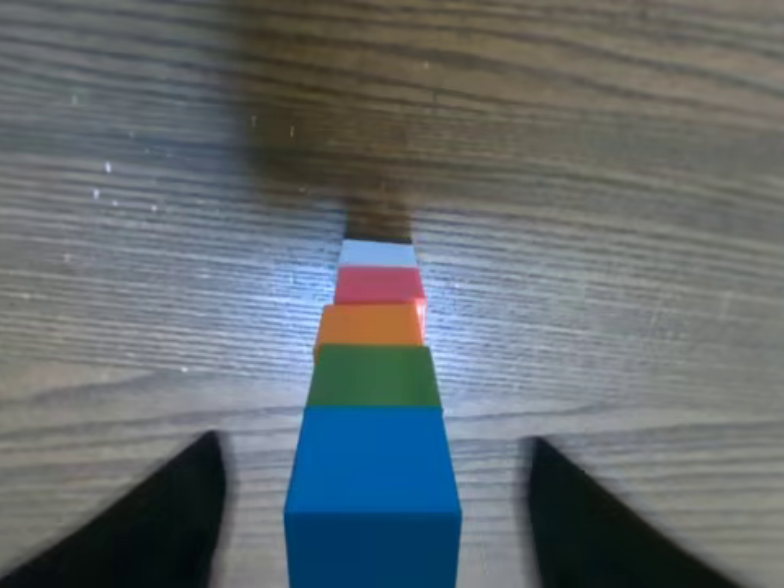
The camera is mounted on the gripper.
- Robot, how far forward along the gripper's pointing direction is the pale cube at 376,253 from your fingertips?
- Roughly 9.4 centimetres ahead of the tips.
